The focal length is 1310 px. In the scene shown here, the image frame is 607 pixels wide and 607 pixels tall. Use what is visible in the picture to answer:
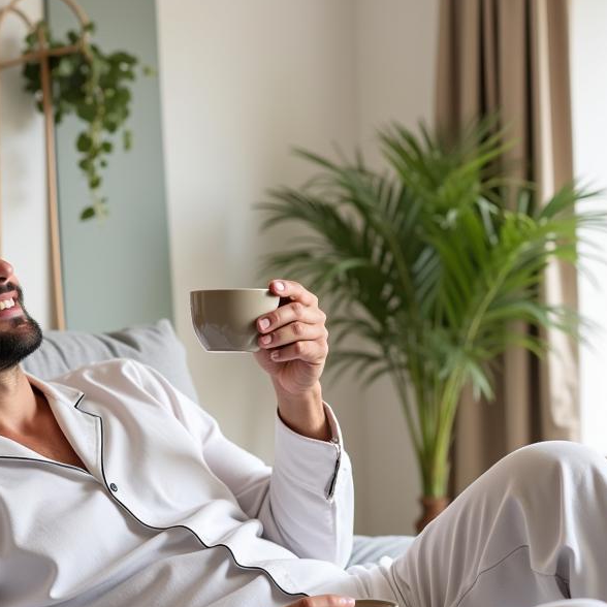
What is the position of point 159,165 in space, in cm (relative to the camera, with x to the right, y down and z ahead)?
(-41, -39, 377)

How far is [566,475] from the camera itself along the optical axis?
153 centimetres

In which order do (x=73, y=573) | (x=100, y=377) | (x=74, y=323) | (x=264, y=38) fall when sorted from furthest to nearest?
(x=264, y=38) > (x=74, y=323) > (x=100, y=377) > (x=73, y=573)

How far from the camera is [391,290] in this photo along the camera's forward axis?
3.85 m

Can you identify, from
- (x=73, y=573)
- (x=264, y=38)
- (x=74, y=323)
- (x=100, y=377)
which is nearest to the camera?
(x=73, y=573)

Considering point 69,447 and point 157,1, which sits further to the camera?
point 157,1

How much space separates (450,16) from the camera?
408 cm

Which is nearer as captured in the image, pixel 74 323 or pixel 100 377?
pixel 100 377

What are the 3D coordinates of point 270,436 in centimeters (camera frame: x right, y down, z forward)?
(-10, 42, 412)

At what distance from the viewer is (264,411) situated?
408cm

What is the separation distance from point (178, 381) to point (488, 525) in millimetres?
882

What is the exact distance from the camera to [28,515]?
171 centimetres

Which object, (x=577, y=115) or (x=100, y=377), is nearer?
(x=100, y=377)

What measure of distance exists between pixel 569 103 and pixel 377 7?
866mm

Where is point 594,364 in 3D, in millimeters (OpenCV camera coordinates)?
(888, 188, 4012)

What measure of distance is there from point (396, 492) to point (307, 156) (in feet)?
4.07

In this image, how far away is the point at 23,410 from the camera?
76.1 inches

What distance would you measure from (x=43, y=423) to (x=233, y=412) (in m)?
2.03

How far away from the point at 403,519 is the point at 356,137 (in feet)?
4.29

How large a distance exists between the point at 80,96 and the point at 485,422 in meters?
1.58

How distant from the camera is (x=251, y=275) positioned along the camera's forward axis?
13.3 ft

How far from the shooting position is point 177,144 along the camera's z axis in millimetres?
3863

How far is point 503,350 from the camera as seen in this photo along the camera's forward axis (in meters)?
3.95
